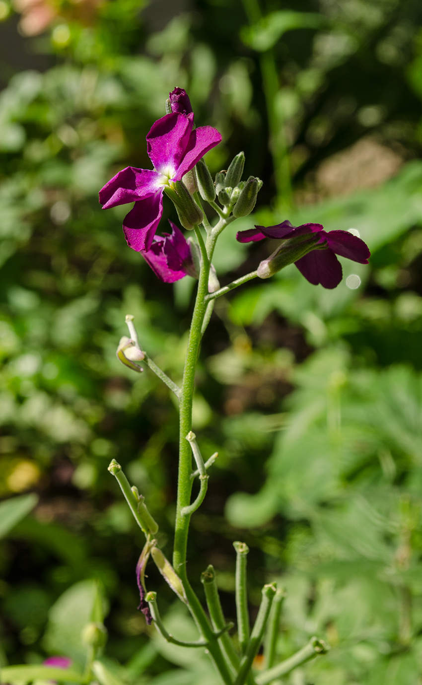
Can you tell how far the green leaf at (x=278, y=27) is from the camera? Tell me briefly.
About 40.6 centimeters from the camera.
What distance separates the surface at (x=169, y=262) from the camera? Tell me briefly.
15.8 centimeters, roughly.
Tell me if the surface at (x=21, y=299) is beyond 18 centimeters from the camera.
yes
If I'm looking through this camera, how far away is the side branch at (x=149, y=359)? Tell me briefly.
Roughly 15.7 centimeters from the viewpoint.
